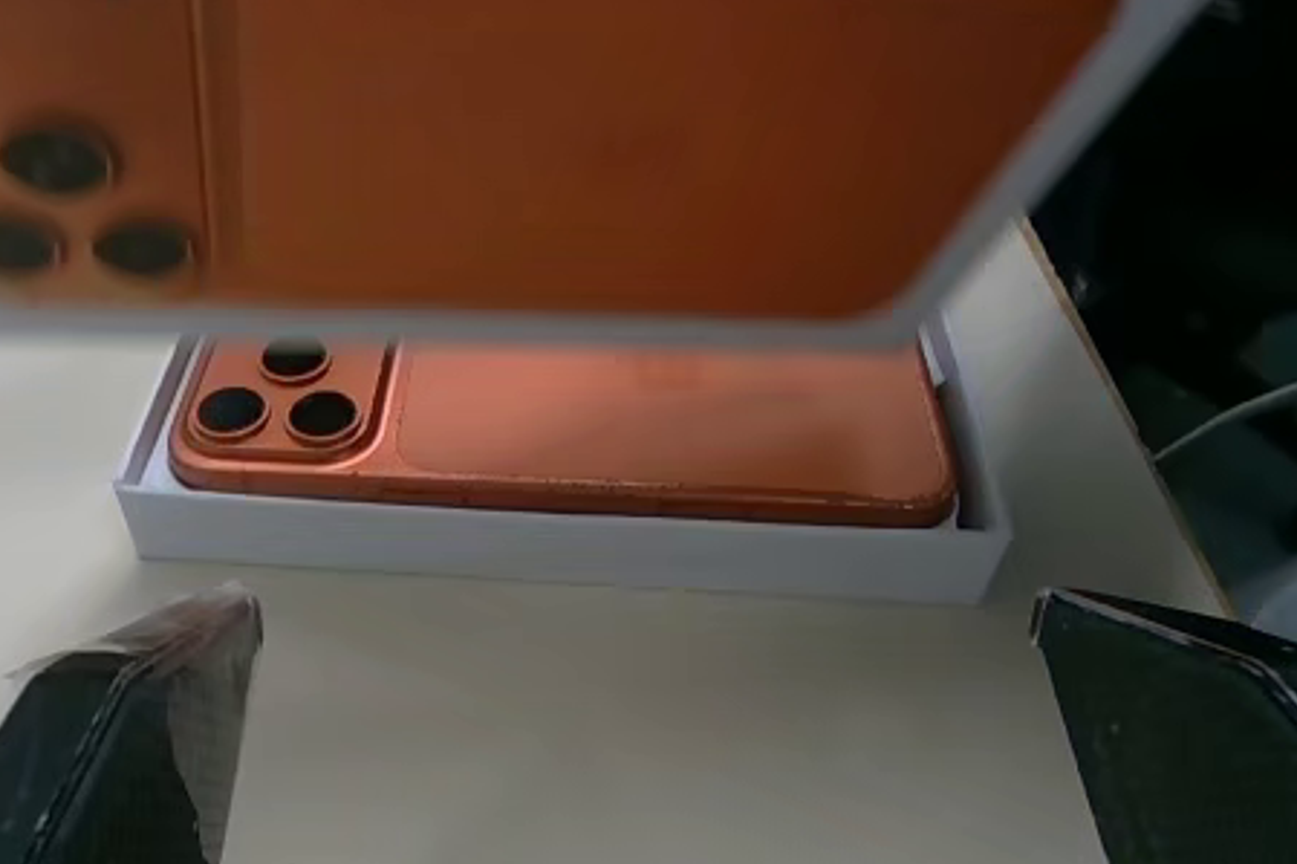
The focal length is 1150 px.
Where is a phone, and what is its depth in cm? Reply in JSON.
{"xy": [674, 432], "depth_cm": 23.7}
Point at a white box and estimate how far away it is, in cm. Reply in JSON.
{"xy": [180, 524], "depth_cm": 23.3}
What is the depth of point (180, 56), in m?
0.13
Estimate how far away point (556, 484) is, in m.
0.23
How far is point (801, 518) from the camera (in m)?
0.23
